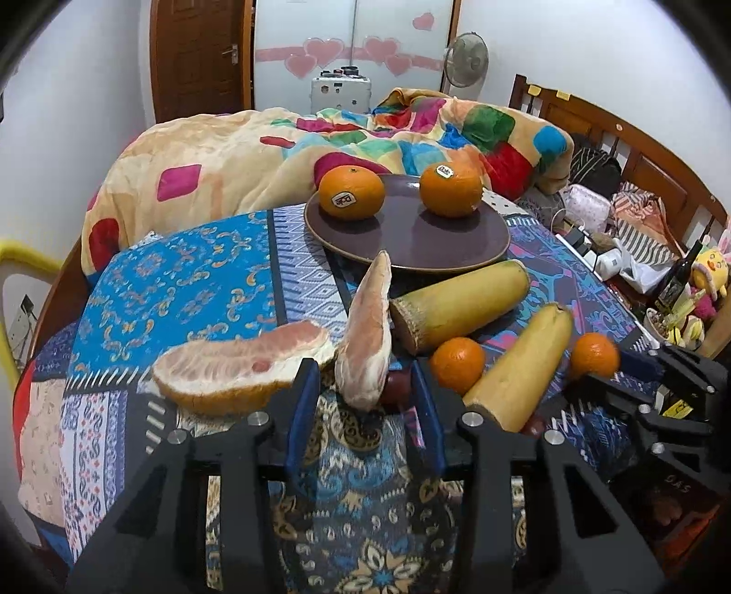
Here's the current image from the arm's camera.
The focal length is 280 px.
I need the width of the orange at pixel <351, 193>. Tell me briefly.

Around 60 mm, I'd say.

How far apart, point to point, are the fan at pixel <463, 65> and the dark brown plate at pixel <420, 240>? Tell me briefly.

Around 1748 mm.

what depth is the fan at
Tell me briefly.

It's 1207 mm away.

